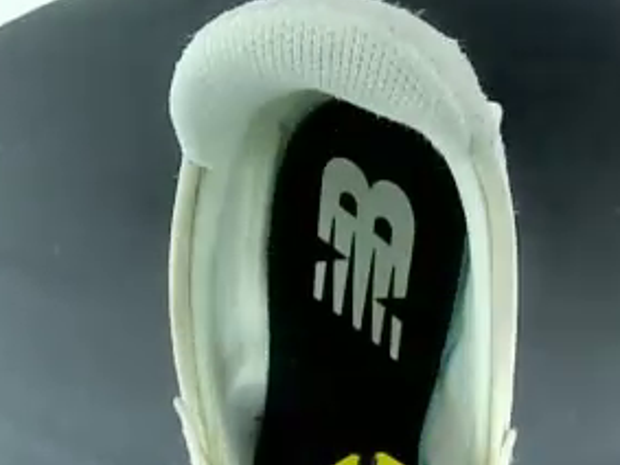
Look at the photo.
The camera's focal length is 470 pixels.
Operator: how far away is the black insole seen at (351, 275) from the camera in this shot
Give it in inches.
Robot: 5.3 in
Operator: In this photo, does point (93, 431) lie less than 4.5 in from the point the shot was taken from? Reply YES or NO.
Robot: NO
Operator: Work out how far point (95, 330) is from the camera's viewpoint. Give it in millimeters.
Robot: 208 mm
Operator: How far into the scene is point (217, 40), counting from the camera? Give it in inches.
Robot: 3.3 in
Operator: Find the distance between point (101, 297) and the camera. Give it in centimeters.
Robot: 20.3 cm
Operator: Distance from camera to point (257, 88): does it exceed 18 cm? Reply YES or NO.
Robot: NO
